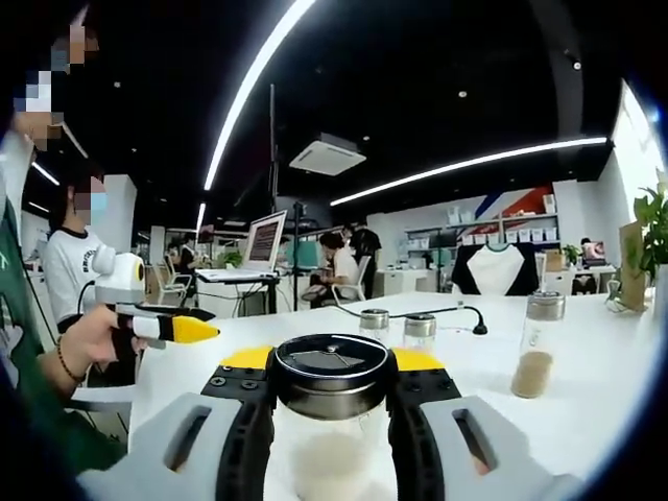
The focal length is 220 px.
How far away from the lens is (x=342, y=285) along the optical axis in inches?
90.19

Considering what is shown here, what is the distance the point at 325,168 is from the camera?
3.521m

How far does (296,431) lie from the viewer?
0.160 meters

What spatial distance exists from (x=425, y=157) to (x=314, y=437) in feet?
13.249

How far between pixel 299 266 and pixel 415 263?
365.9 centimetres

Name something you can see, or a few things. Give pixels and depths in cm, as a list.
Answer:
- strip [246,87]: 153.6 cm
- seasoning bottle [332,419]: 7.3 cm

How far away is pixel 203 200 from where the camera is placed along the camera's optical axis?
15.233 ft

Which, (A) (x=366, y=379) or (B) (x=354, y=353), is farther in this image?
(B) (x=354, y=353)

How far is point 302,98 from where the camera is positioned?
2096 millimetres

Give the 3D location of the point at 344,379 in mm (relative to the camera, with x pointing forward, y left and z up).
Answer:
(75, -5, -50)

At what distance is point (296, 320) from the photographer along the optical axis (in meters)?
0.601

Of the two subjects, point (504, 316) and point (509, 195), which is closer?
point (504, 316)

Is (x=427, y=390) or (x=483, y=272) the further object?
(x=483, y=272)

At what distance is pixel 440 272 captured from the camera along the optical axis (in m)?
3.689

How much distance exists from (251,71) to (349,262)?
218.6 centimetres

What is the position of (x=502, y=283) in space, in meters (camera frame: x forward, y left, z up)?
(0.796, -0.799, -0.155)

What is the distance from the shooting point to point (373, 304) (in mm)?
833

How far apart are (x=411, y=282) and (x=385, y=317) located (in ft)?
11.013
